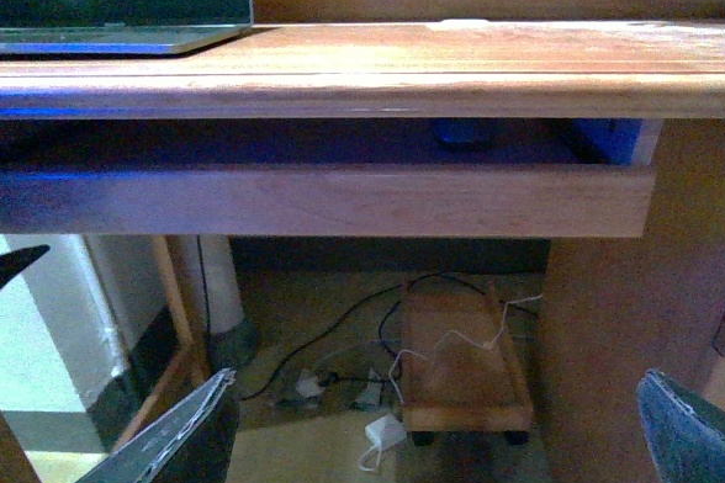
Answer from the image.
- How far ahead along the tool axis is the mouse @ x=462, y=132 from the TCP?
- 26.3 cm
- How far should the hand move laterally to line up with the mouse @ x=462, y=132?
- right by 3.7 cm
